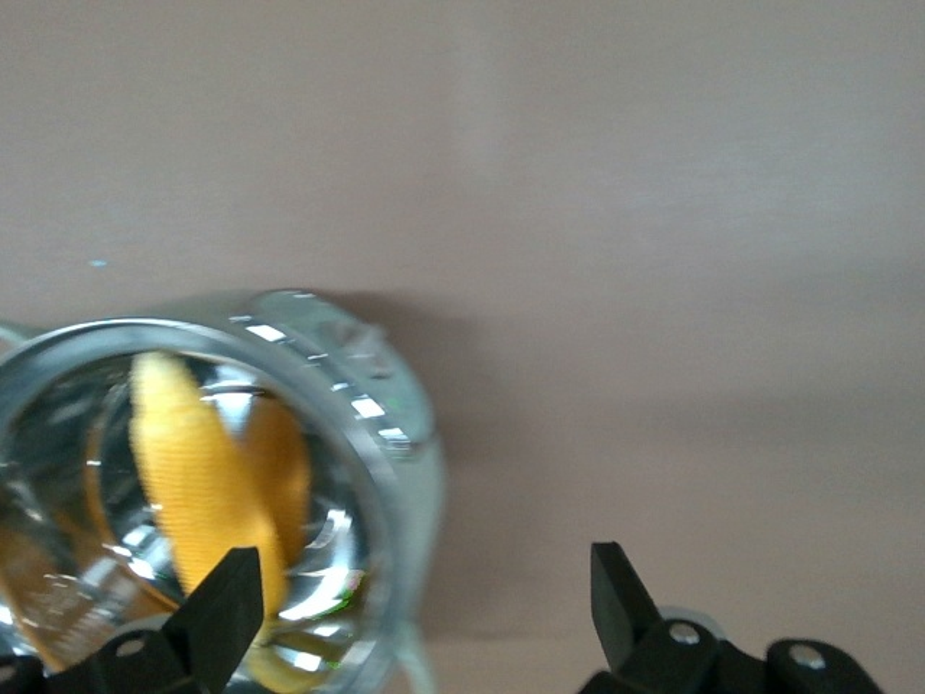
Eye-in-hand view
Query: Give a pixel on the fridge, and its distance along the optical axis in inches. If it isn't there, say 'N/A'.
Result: N/A
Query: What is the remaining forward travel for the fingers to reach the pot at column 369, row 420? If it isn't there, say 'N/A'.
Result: 3.6 inches
